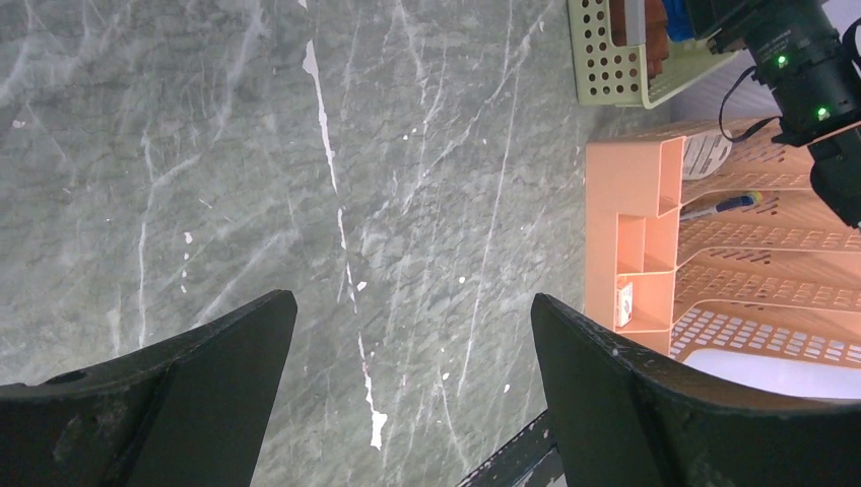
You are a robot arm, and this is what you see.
(1) Report fingertip-to-pale green basket at pixel (611,75) range. Report lengths in metres.
Solution: Around 0.416 m.
